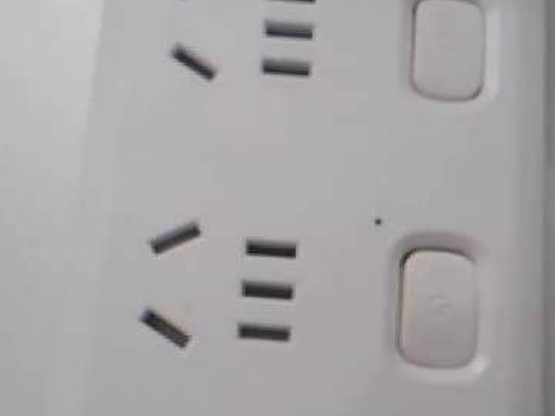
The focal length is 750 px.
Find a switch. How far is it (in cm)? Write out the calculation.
Position in the image: (438, 308)
Edges: (435, 366), (442, 252)
Apparent size = √((442 − 435)² + (366 − 252)²) = 114 px
Actual size ≈ 1.7 cm
Depth = focal length × actual size / apparent size = 750 × 1.7 / 114 = 11.2 cm
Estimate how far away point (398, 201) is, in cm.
11.3
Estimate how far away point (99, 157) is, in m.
0.113
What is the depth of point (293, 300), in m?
0.108
